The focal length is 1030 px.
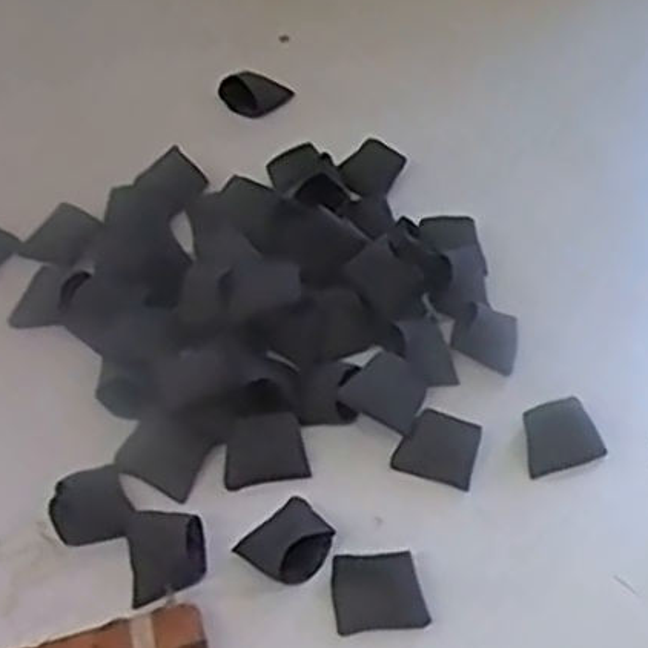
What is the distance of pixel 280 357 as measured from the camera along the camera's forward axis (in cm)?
57.9

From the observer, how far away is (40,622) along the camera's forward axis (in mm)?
498

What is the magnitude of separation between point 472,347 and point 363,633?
0.575 feet

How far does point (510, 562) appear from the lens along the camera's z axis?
0.511 m

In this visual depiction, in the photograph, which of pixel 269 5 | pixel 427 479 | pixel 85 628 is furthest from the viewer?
pixel 269 5

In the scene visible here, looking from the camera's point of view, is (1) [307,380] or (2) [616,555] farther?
(1) [307,380]

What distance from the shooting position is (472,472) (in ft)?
1.772

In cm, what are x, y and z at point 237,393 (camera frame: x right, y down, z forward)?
(-4.4, 3.6, 54.5)

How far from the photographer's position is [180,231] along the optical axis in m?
0.666

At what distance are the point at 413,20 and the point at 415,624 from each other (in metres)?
0.495

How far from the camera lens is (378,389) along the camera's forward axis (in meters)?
0.559

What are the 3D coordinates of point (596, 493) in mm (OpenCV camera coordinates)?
(145, 90, 536)

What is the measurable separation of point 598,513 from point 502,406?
0.080m

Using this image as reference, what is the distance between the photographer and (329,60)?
0.790m

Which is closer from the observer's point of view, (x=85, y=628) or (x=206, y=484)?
(x=85, y=628)

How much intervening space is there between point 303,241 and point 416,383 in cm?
10.5

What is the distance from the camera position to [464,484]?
539mm

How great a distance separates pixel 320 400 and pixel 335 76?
0.314m

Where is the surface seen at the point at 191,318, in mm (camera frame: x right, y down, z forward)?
(-74, -3, 595)

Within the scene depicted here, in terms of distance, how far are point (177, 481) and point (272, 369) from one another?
78 millimetres

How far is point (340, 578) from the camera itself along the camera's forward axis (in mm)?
500

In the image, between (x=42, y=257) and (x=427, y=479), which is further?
(x=42, y=257)

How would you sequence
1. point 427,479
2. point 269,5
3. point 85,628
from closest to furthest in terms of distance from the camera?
point 85,628 → point 427,479 → point 269,5
